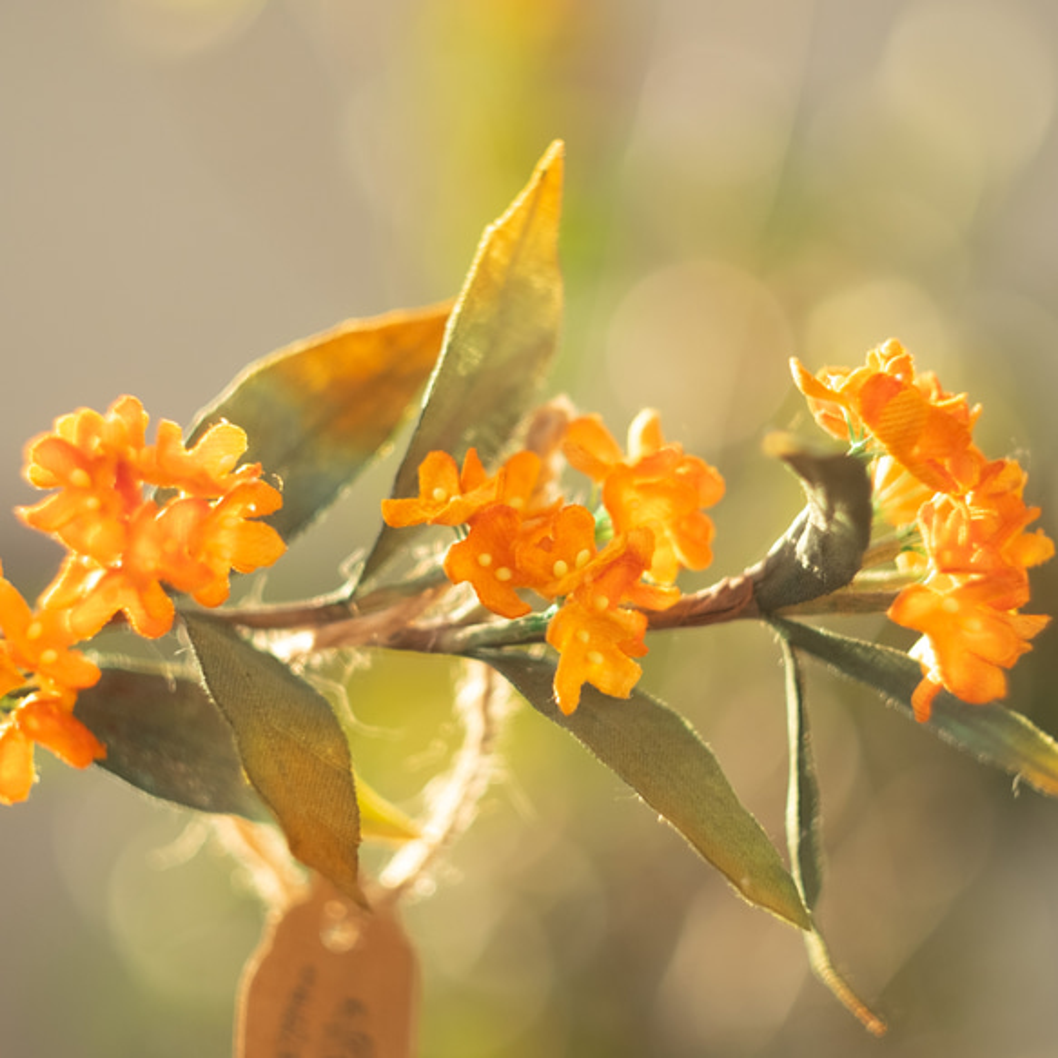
Prompt: What's the end-to-end length of the green leaf at (489, 345)? Tell me briefly.
Response: Maybe 0.059 m.

Prompt: Would the orange flower at (142, 525) go between two walls 0.06 m apart? Return a boolean.
Response: True

Prompt: Tell me how wide the green leaf at (489, 345) is. Tell me briefly.
Response: Best guess: 0.013 m.

Prompt: Now determine: the green leaf at (489, 345) or the orange flower at (142, 525), which is farther from the camera? Answer in a sentence.
Response: That's the green leaf.

